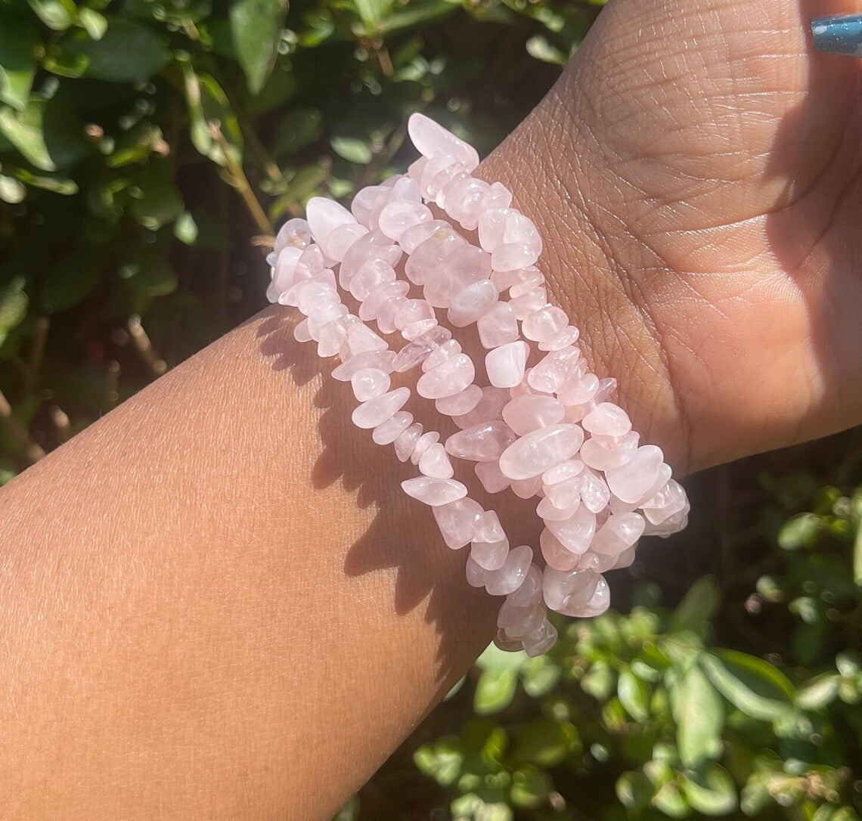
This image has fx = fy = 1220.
Q1. Give me a length estimate for the rose quartz chip bracelet seen at <500, 415>.
A) 6 inches
B) 3 inches
A1. B

